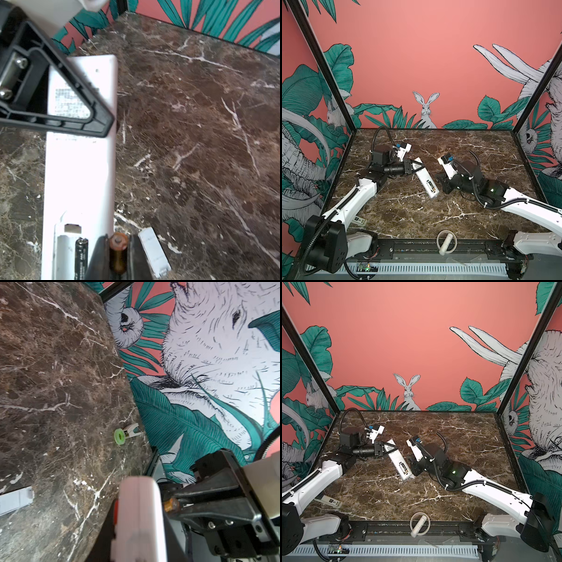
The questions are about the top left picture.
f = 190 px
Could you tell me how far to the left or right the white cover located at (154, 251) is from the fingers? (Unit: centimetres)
My estimate is 6.1 cm to the right.
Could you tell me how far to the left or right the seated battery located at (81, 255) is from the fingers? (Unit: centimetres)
My estimate is 2.1 cm to the left.
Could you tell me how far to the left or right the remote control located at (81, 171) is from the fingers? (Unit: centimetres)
My estimate is 2.2 cm to the left.
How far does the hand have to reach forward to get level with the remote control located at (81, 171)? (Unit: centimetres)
Approximately 4.3 cm.
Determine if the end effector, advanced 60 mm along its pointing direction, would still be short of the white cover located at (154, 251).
Yes.
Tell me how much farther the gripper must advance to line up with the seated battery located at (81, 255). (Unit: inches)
Close to 0.7 in.
